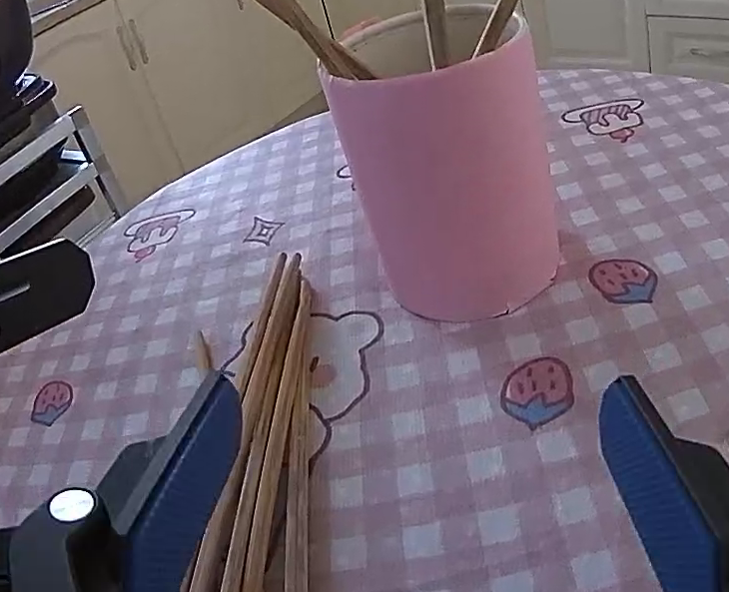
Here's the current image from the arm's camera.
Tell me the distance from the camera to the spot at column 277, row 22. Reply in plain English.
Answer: The camera sees the spot at column 277, row 22 at a depth of 1.99 metres.
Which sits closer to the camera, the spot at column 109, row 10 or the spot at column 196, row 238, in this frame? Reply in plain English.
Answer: The spot at column 109, row 10 and the spot at column 196, row 238 differ in depth, and the closer of them is the spot at column 196, row 238.
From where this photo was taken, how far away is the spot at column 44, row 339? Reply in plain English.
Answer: The spot at column 44, row 339 sits 0.33 metres from the camera.
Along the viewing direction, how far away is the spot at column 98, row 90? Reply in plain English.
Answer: From where the picture was taken, the spot at column 98, row 90 is about 1.50 metres away.
